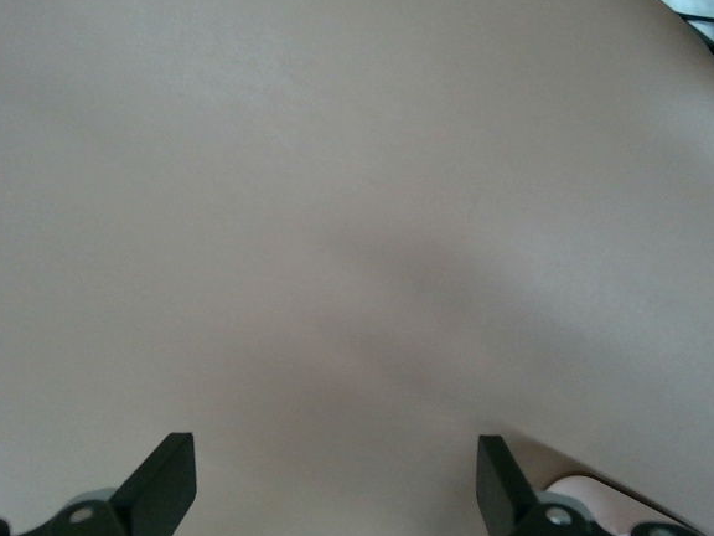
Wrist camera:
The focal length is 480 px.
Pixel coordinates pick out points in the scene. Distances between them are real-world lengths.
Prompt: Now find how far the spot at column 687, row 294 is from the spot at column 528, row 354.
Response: 0.194 meters

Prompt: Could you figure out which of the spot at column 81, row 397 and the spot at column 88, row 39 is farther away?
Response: the spot at column 81, row 397

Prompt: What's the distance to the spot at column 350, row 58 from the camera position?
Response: 0.484 meters

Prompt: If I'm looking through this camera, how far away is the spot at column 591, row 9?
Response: 0.479 meters

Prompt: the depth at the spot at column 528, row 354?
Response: 0.549 meters

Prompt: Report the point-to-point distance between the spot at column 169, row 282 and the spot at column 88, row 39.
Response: 0.251 meters

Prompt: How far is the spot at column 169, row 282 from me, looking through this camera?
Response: 0.524 meters

